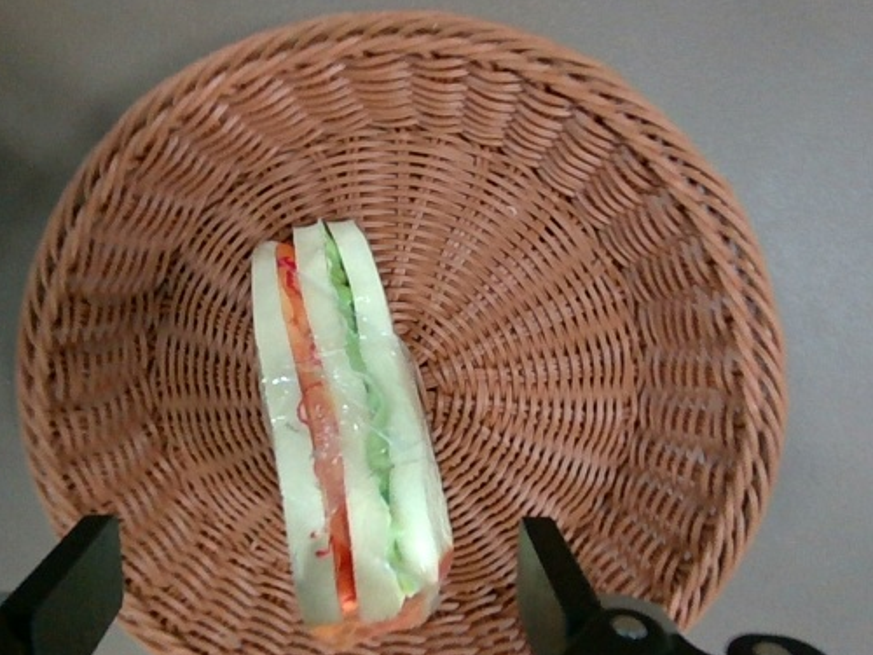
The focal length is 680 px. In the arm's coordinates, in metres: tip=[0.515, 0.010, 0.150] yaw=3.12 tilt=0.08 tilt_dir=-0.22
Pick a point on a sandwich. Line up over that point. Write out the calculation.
Sandwich: pixel (344, 432)
Spot straight below the gripper: (349, 449)
Offset right in the image ≈ -0.002 m
Offset up in the image ≈ 0.004 m
Image right, in the arm's axes = (cos(yaw), sin(yaw)) = (cos(3.12), sin(3.12)) = (-1.000, 0.022)
Image up, in the arm's axes = (-sin(yaw), cos(yaw)) = (-0.022, -1.000)
Move = offset right * image right + offset up * image up = -0.002 * (-1.000, 0.022) + 0.004 * (-0.022, -1.000) = (0.002, -0.004) m
Goal = tip + move = (0.515, 0.010) + (0.002, -0.004) = (0.517, 0.006) m
Distance to move = sqrt(0.002^2 + (-0.004)^2) = 0.004 m
Lined up already (within 0.02 m)? 0.004 < 0.02, so yes
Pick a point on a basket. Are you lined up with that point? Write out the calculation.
Basket: pixel (598, 231)
Spot straight below the gripper: (349, 449)
Offset right in the image ≈ 0.096 m
Offset up in the image ≈ 0.065 m
Image right, in the arm's axes = (cos(yaw), sin(yaw)) = (cos(3.12), sin(3.12)) = (-1.000, 0.022)
Image up, in the arm's axes = (-sin(yaw), cos(yaw)) = (-0.022, -1.000)
Move = offset right * image right + offset up * image up = 0.096 * (-1.000, 0.022) + 0.065 * (-0.022, -1.000) = (-0.097, -0.063) m
Goal = tip + move = (0.515, 0.010) + (-0.097, -0.063) = (0.418, -0.053) m
Distance to move = sqrt((-0.097)^2 + (-0.063)^2) = 0.116 m
Lined up (within 0.02 m)? 0.116 >= 0.02, so no
